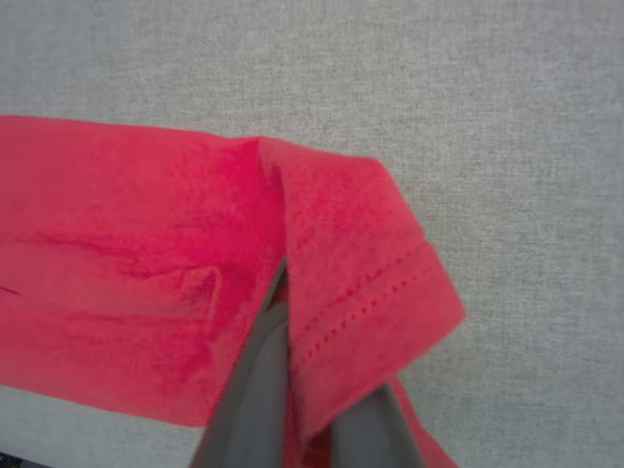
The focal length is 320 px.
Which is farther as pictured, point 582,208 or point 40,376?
point 40,376

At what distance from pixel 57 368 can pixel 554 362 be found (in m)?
0.240

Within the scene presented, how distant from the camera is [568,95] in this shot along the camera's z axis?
130 mm

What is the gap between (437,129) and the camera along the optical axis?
0.135 metres

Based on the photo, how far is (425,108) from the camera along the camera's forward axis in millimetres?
135

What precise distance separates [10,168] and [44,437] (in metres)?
0.158

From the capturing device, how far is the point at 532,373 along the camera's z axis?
134mm

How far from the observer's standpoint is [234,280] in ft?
0.472

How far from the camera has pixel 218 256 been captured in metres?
0.146

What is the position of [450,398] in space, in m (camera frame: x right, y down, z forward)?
(0.059, 0.071, 0.139)

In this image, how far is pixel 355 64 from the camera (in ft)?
0.453

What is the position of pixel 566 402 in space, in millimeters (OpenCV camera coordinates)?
(106, 70, 133)

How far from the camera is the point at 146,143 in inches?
5.78

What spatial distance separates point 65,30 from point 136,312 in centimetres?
15.2

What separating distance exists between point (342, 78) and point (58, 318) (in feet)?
0.610

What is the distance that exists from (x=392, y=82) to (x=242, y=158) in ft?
0.237

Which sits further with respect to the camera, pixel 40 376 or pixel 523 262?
pixel 40 376

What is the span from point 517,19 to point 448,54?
0.103 feet

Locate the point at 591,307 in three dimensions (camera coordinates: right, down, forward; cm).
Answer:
(11.3, 3.0, 13.1)

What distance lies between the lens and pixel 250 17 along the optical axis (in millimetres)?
143

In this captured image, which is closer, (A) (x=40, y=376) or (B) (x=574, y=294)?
(B) (x=574, y=294)
